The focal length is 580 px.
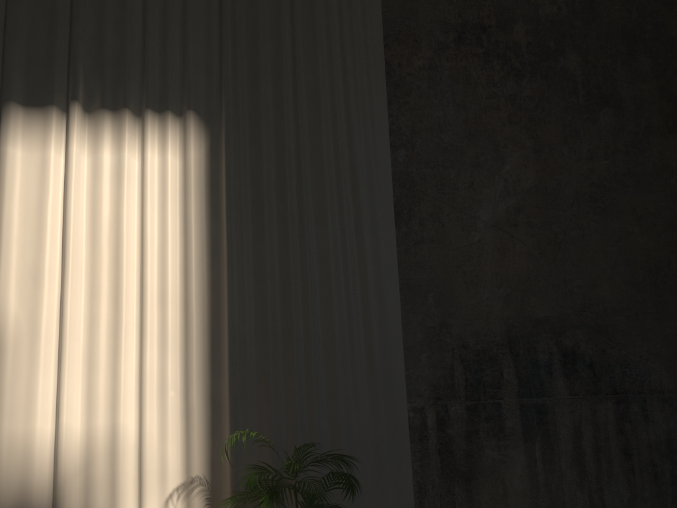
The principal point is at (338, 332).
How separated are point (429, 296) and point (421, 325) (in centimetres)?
31

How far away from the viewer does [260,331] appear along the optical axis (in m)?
5.24

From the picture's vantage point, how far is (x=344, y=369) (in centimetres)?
529

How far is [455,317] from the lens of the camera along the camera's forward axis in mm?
5719

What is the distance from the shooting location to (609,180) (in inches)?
246

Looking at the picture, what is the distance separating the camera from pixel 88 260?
5.17m

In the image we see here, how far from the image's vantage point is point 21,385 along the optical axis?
4.87 meters

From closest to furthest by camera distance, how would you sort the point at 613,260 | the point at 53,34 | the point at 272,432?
the point at 272,432
the point at 53,34
the point at 613,260

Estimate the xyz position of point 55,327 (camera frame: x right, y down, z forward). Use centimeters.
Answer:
(-245, -4, 503)

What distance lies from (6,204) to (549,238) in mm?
5178

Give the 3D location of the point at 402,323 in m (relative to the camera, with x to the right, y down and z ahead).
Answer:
(0.62, -0.09, 5.62)

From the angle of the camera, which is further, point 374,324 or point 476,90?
point 476,90

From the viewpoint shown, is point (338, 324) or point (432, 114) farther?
point (432, 114)

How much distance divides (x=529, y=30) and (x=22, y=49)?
520cm

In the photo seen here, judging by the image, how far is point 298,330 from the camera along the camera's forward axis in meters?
5.27

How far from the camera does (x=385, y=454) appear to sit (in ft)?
17.1

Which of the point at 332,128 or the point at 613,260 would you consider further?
the point at 613,260

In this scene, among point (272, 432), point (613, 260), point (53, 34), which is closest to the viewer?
point (272, 432)

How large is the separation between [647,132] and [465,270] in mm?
2748

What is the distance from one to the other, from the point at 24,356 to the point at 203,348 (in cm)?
149

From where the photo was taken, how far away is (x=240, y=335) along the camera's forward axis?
5220mm

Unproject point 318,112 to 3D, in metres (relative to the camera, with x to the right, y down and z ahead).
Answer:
(-0.19, -2.16, 5.70)

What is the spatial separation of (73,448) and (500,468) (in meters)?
3.83
